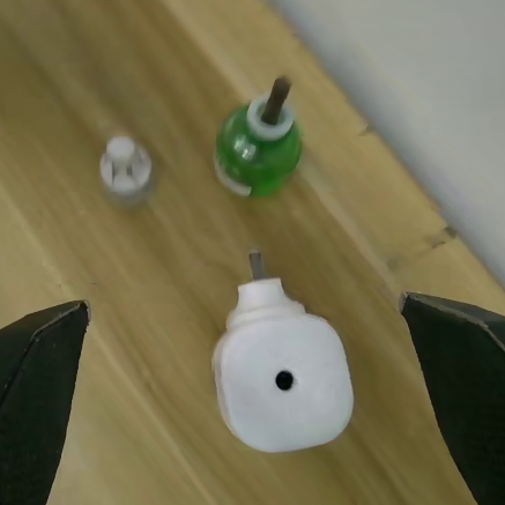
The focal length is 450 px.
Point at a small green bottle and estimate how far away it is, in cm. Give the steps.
Position in the image: (259, 139)
Opposite edges: (238, 109), (288, 177)
Apparent size = √((288 - 238)² + (177 - 109)²) = 84 px
True size ≈ 3.9 cm
Distance = focal length · true size / apparent size = 450 · 3.9 / 84 = 20.9 cm
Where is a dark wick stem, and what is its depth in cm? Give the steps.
Position in the image: (282, 86)
Opposite edges: (268, 122), (285, 77)
Apparent size = √((285 - 268)² + (122 - 77)²) = 48 px
True size ≈ 1.9 cm
Distance = focal length · true size / apparent size = 450 · 1.9 / 48 = 17.8 cm
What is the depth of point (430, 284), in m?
0.228
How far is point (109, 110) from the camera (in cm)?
22.8
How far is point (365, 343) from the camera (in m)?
0.216
